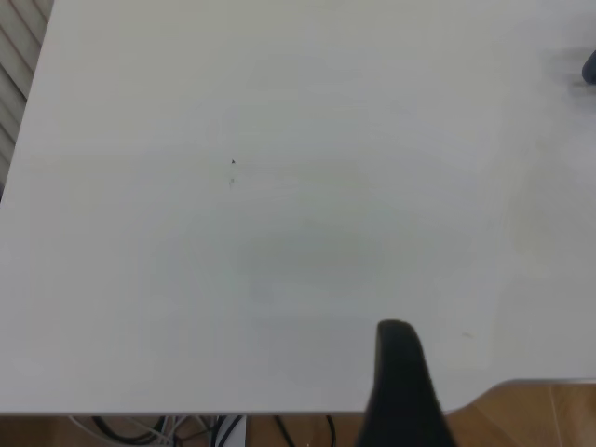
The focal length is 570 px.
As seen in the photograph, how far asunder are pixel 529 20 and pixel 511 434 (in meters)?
0.938

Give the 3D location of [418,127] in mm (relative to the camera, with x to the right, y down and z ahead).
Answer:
(111, -100, 555)

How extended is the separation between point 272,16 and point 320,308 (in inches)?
13.25

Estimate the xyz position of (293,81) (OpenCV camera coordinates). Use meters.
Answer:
(-0.011, -0.152, 0.584)

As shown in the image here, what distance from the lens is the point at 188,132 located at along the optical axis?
1.837 ft

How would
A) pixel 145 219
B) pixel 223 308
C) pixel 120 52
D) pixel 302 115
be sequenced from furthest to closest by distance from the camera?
1. pixel 120 52
2. pixel 302 115
3. pixel 145 219
4. pixel 223 308

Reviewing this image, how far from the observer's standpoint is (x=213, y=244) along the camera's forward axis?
0.506 meters

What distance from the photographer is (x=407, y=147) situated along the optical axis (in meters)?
0.545

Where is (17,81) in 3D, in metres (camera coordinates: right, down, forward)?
(-0.418, -0.218, 0.840)

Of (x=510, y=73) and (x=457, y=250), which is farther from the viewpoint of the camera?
(x=510, y=73)

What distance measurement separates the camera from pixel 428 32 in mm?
607

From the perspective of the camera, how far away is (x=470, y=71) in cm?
58.2

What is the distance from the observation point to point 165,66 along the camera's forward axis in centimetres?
59.7

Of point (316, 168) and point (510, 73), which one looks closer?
point (316, 168)

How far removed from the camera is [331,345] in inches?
18.26

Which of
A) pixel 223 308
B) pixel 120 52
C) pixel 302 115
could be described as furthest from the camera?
pixel 120 52

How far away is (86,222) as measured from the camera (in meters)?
0.520

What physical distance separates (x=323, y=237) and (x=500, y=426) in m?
0.946

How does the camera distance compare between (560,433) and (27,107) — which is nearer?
(27,107)

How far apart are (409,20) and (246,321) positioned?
1.208ft

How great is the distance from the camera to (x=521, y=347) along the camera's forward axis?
0.458 metres

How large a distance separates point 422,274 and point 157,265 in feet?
0.751

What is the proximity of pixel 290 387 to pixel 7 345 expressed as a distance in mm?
235
